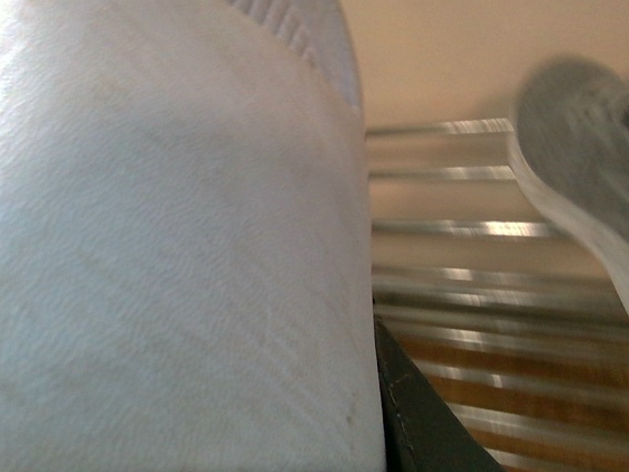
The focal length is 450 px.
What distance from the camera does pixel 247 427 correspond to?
57 millimetres

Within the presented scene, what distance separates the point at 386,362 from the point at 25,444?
52 millimetres

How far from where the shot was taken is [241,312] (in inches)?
2.38

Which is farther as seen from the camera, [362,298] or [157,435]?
[362,298]

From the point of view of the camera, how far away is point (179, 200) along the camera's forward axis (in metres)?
0.06

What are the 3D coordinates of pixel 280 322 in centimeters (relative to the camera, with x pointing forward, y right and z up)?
(6.3, -0.5, -1.2)

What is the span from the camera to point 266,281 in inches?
2.48

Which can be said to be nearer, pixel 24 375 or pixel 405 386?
pixel 24 375

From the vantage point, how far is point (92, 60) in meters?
0.06

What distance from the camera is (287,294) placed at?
0.07 meters

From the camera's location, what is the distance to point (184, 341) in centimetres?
5.7

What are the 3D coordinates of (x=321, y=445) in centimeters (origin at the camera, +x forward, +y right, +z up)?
(6.0, 0.1, -2.8)

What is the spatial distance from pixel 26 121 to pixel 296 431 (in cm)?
5.6

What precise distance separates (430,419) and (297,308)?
0.03 meters

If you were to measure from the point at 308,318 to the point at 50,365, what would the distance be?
3.3cm

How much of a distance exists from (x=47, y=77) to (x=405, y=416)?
70 mm

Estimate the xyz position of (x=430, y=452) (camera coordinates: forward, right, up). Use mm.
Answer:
(62, 16, -30)

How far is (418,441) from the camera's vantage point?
2.49 inches

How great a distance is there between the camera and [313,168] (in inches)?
2.88
